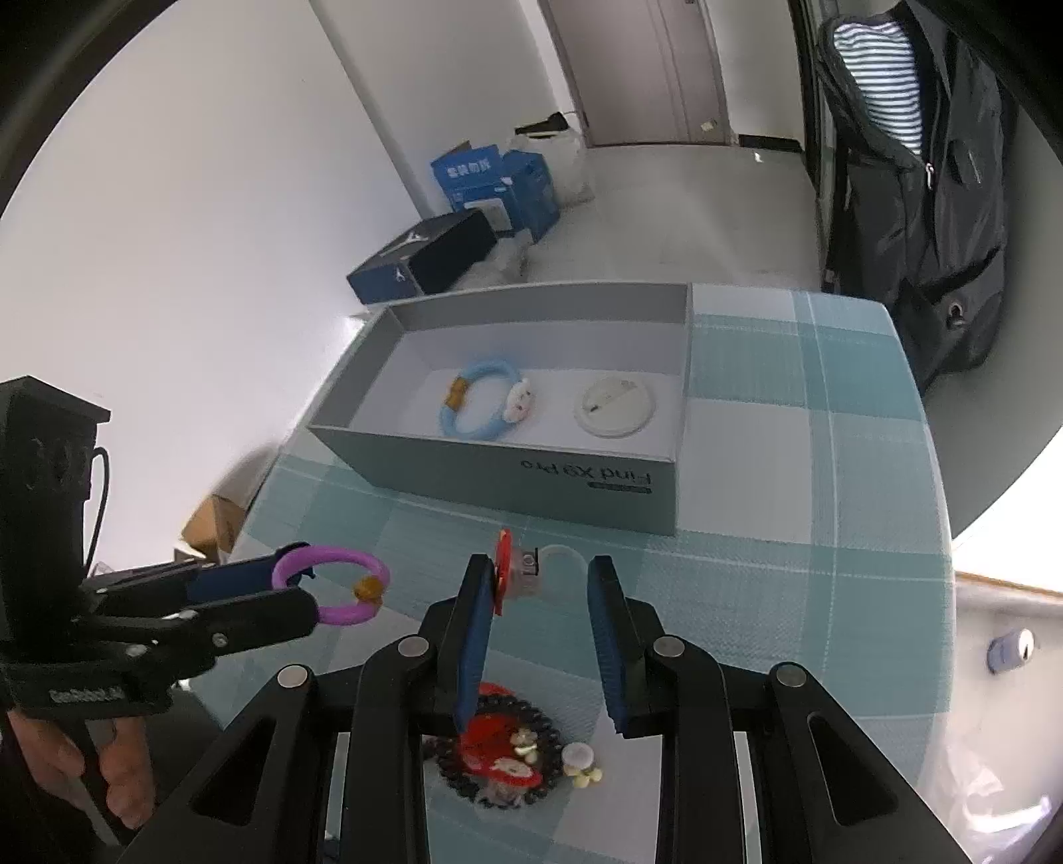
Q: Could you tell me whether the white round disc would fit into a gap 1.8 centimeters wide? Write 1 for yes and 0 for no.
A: 0
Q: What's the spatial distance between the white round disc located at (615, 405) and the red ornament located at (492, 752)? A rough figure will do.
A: About 18 centimeters.
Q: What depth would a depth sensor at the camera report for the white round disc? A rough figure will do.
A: About 21 centimeters.
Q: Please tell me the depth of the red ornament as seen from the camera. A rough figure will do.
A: About 13 centimeters.
